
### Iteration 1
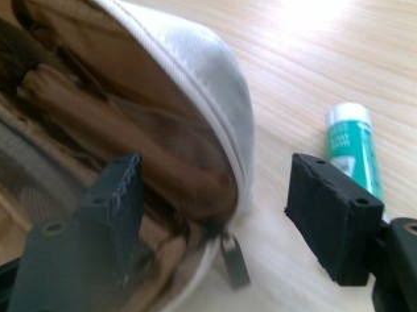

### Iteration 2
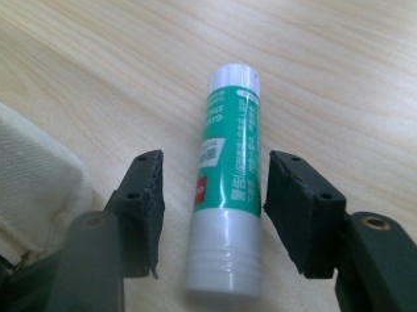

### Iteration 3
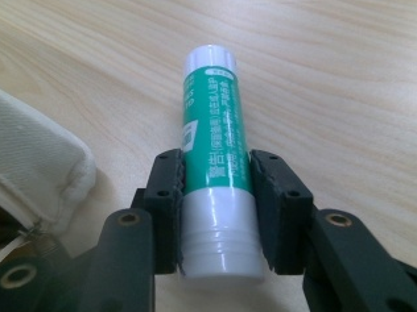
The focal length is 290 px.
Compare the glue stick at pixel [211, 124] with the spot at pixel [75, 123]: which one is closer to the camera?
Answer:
the glue stick at pixel [211, 124]
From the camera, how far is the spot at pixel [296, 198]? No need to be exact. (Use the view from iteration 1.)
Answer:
0.10 meters
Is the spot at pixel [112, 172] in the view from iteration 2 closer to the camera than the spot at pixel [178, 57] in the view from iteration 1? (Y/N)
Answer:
N
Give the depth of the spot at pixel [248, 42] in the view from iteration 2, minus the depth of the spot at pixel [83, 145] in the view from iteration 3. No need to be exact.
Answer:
0.06 meters
